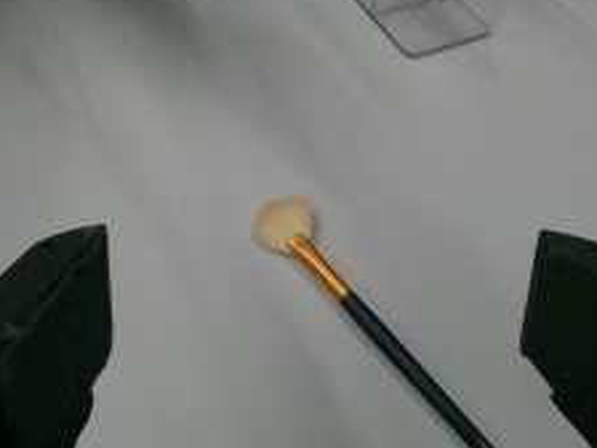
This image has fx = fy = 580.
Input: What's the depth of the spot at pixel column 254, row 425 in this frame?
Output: 8.3 inches
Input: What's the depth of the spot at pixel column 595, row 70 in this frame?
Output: 12.9 inches
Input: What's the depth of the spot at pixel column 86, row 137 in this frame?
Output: 11.3 inches
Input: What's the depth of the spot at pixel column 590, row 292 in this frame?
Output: 3.4 inches
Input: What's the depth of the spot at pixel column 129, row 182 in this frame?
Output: 10.7 inches
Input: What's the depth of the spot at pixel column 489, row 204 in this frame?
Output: 10.7 inches
